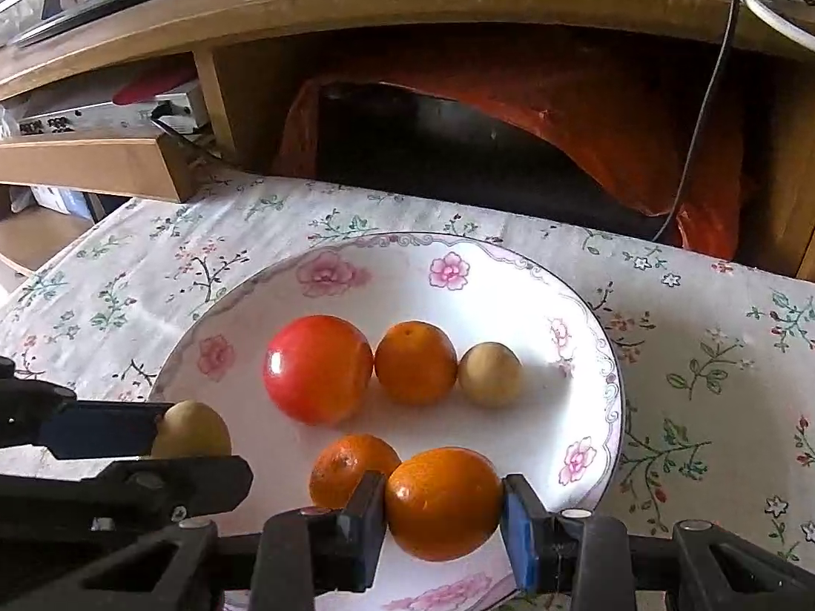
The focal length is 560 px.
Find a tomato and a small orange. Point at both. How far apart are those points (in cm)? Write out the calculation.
Tomato: at (317, 369), depth ≈ 19.6 cm
Small orange: at (416, 362), depth ≈ 20.8 cm
Difference across the image ≈ 3.5 cm
Depth difference = 20.8 − 19.6 = 1.2 cm
Distance = √(difference across the image² + depth difference²) = √(3.5² + 1.2²) = 3.7 cm
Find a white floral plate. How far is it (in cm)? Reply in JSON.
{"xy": [481, 293], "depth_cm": 24.4}
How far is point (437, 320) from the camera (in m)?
0.250
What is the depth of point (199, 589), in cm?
7.2
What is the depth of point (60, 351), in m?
0.270
